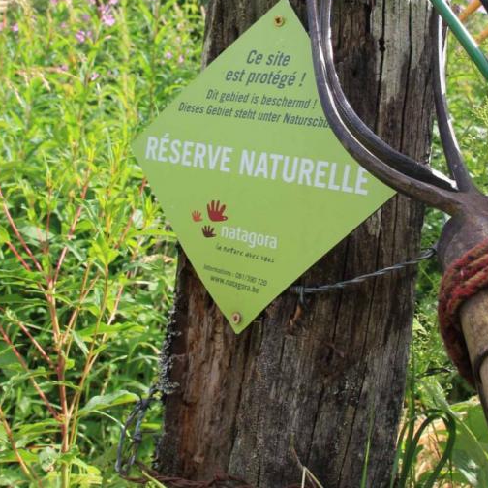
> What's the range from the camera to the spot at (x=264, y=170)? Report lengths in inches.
29.1 inches
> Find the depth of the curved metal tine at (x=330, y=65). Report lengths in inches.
27.2 inches
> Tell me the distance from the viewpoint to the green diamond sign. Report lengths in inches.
29.4 inches
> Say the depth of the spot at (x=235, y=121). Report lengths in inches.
30.1 inches
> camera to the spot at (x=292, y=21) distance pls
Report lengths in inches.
29.5 inches
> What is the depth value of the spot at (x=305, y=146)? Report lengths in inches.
28.5 inches
